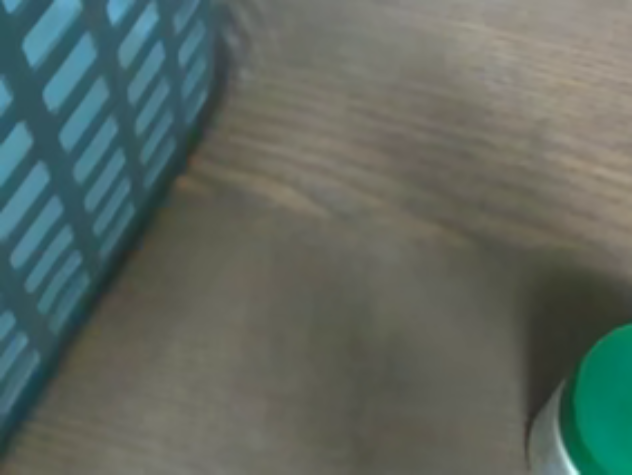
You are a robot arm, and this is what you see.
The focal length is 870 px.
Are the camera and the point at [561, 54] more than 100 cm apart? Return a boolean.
False

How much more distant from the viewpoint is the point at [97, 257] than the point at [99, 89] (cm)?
7.0 cm.

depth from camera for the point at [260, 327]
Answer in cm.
40.9 cm.

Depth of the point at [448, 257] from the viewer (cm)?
42.1 cm.

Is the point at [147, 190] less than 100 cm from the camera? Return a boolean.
True

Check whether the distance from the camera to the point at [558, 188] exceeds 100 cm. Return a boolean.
False

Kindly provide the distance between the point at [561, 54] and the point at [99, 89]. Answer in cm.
28.3 cm.

